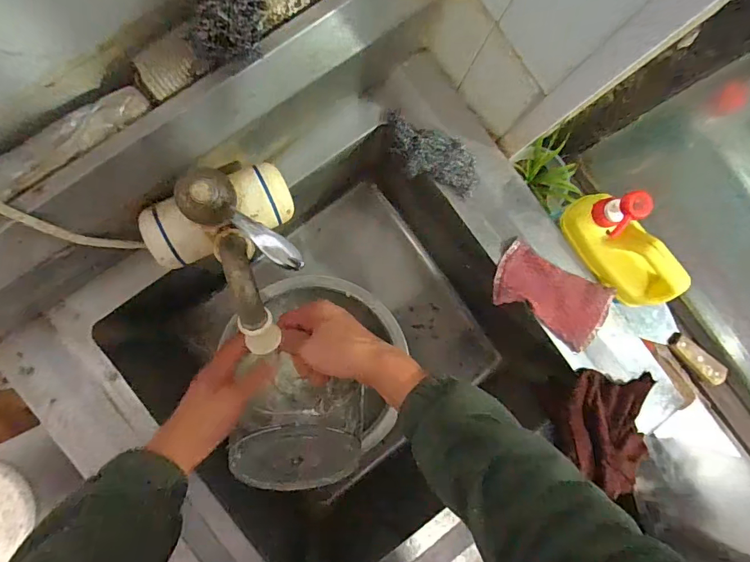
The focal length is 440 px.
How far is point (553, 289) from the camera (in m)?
0.527
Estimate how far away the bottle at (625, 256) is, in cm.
48.8
